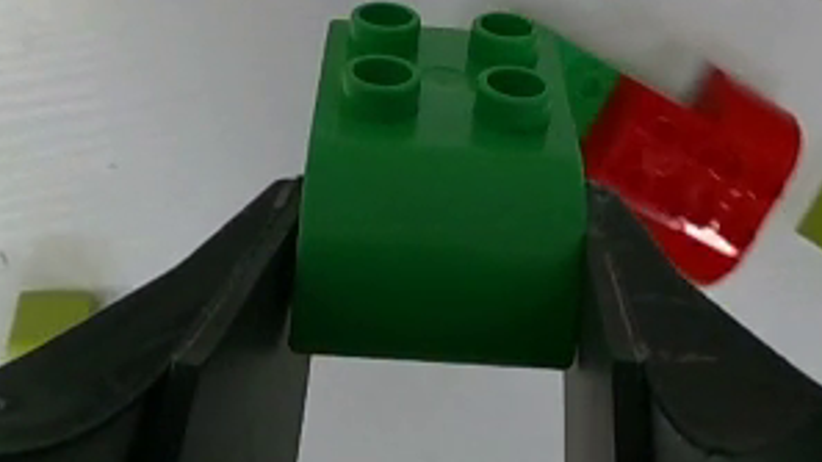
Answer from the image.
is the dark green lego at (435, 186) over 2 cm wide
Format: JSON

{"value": true}

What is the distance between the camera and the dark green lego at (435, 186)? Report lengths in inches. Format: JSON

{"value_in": 5.0}

